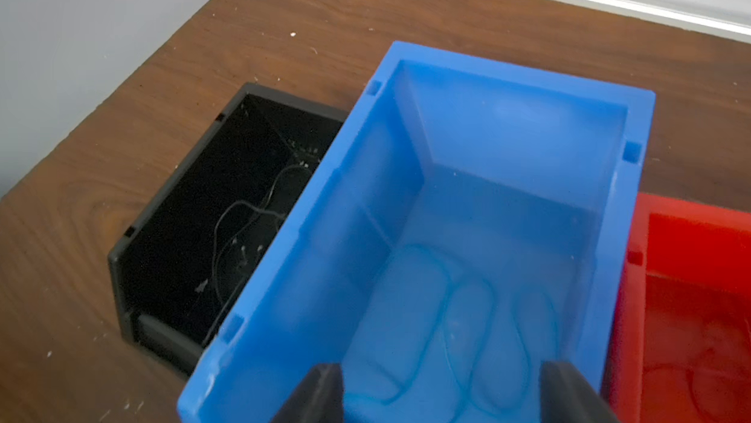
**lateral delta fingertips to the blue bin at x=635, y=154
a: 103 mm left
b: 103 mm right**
b

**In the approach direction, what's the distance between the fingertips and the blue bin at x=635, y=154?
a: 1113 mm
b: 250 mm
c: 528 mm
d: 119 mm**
d

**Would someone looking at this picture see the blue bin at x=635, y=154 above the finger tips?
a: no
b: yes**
b

